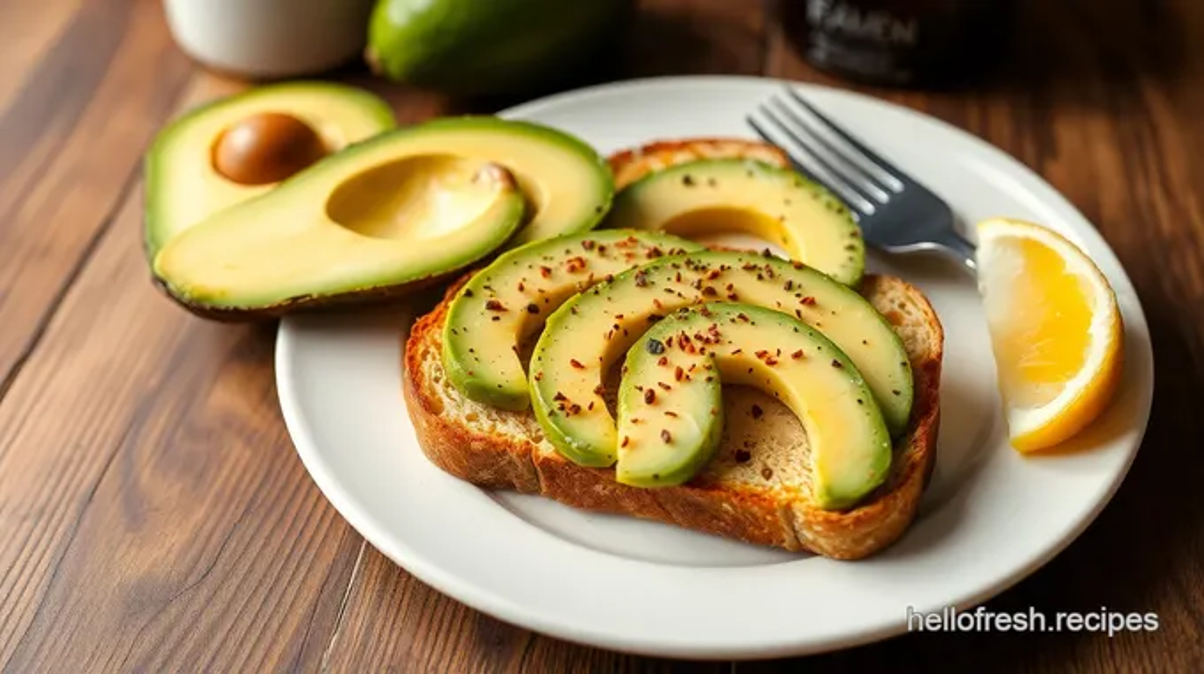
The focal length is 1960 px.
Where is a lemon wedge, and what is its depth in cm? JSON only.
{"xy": [1047, 331], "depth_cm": 49.9}
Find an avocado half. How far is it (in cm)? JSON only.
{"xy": [386, 216], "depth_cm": 55.2}
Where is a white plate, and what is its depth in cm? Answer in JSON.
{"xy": [709, 572], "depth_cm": 45.9}
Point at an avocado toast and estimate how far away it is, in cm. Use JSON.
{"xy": [638, 352], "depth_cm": 47.7}
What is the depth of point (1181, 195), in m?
0.60
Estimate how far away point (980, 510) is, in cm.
46.8
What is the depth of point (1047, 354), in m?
0.49
